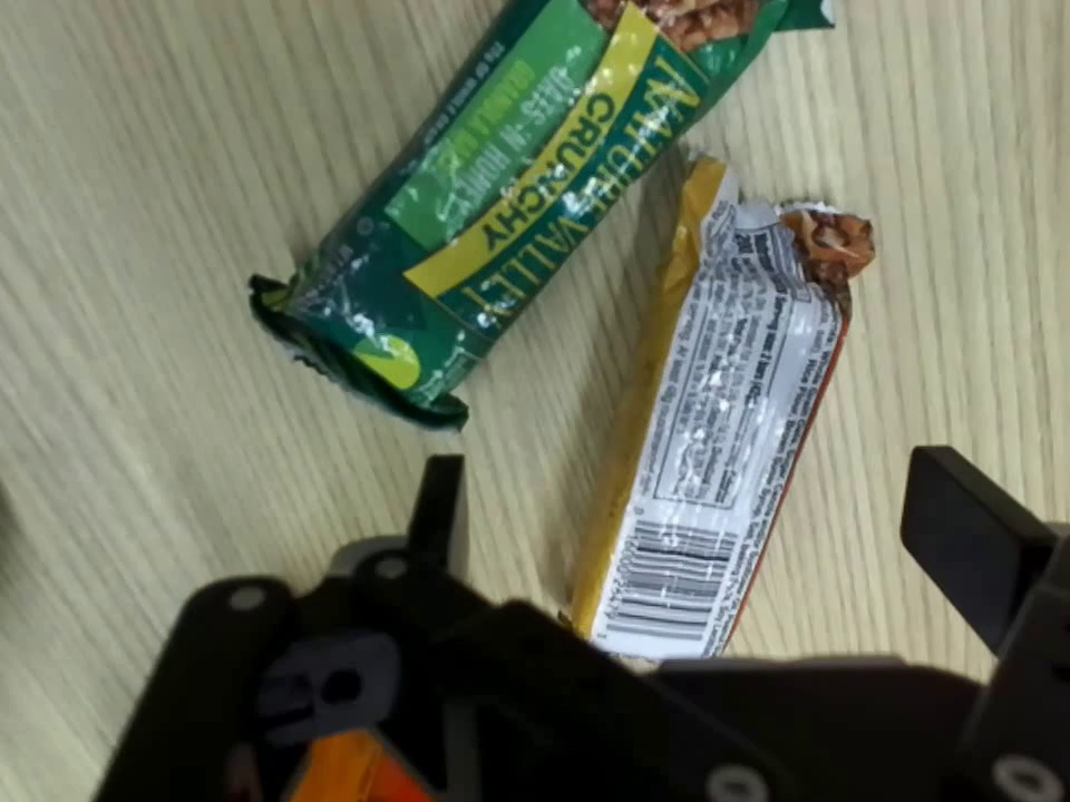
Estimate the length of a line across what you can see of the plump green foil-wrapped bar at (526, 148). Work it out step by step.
Real size: about 3.9 cm
Opposite edges: (452, 81), (603, 219)
Size in the image = sqrt((603 - 452)^2 + (219 - 81)^2) = 205 px
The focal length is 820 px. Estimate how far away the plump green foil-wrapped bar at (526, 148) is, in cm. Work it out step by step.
Depth = focal length * real size / size in the image = 820 * 3.9 / 205 = 15.6 cm
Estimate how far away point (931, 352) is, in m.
0.205
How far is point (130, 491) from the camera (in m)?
0.198
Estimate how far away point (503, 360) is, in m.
0.194
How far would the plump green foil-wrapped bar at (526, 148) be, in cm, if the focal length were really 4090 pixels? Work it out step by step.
Depth = focal length * real size / size in the image = 4090 * 3.9 / 205 = 77.8 cm
